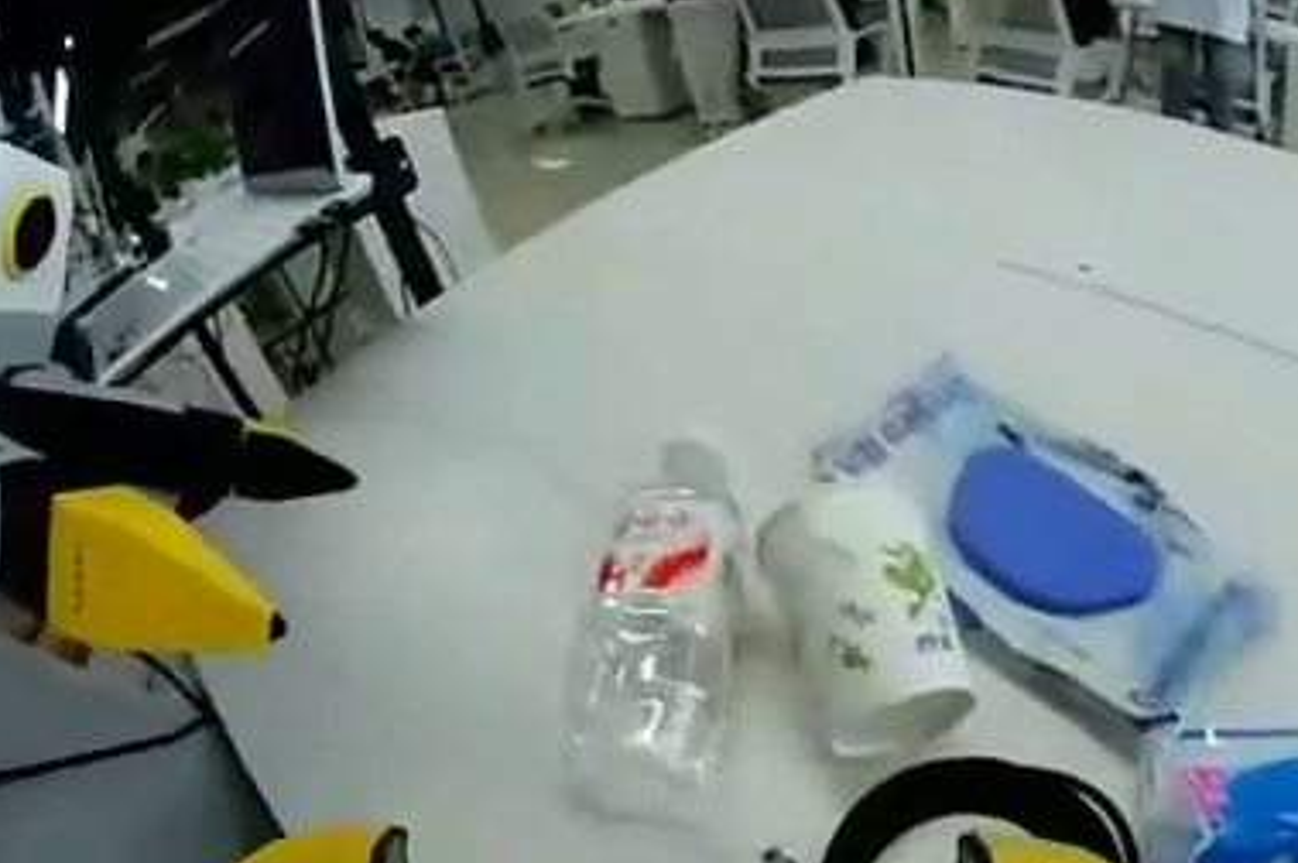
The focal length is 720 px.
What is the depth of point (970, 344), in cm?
41.5
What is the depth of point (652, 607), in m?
0.26
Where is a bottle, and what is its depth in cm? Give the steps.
Pixel: (652, 655)
Endpoints: (583, 619), (729, 634)
Size in pixels = √((729 - 583)² + (634 - 619)²) = 147 px
True size ≈ 5.4 cm
Distance = focal length · true size / size in pixels = 720 · 5.4 / 147 = 26.4 cm
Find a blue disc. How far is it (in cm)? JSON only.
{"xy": [1032, 529], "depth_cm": 29.2}
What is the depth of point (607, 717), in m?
0.24
